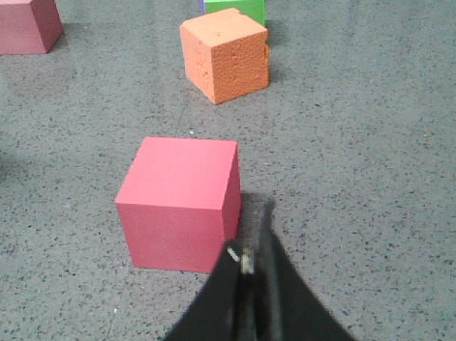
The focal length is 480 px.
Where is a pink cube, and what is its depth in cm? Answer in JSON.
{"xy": [178, 201], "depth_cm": 26.7}
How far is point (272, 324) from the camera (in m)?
0.077
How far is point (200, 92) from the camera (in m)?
0.464
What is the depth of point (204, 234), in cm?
27.6
